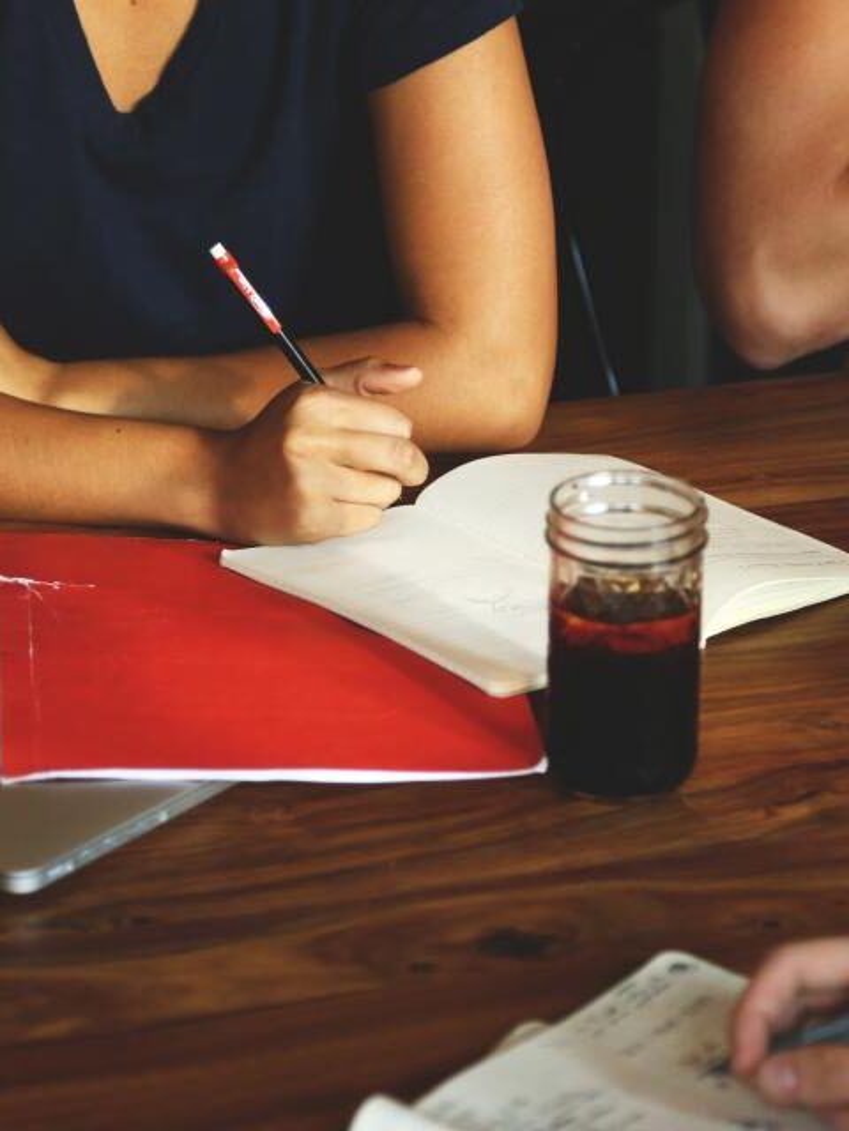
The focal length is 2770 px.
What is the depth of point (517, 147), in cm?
166.0
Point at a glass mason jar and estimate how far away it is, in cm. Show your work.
Location: (625, 633)
Edge pixels: (618, 796), (628, 470)
Apparent size = √((628 - 618)² + (796 - 470)²) = 326 px
True size ≈ 14.2 cm
Distance = focal length · true size / apparent size = 2770 · 14.2 / 326 = 120.7 cm
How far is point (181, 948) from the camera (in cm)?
112.4
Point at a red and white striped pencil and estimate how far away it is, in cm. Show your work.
Location: (266, 315)
Edge pixels: (214, 246), (317, 384)
Apparent size = √((317 - 214)² + (384 - 246)²) = 172 px
True size ≈ 9.4 cm
Distance = focal length · true size / apparent size = 2770 · 9.4 / 172 = 151.4 cm
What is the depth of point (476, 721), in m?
1.264
